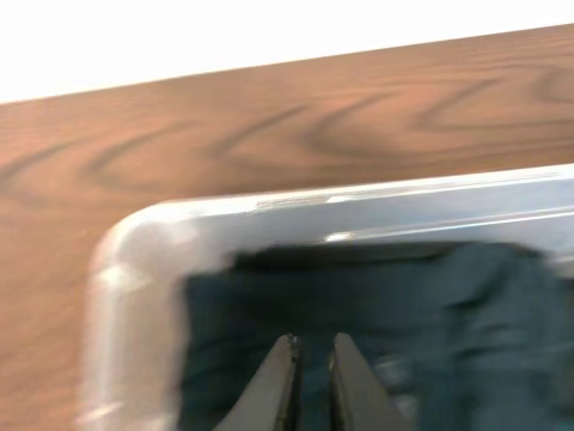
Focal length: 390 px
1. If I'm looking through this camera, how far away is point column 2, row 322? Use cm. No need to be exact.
roughly 30 centimetres
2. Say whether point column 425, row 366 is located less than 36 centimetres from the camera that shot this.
yep
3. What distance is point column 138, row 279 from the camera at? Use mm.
roughly 192 millimetres
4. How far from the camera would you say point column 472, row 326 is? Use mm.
roughly 192 millimetres
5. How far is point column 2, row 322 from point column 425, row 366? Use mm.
roughly 304 millimetres
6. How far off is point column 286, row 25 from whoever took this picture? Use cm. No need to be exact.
roughly 37 centimetres
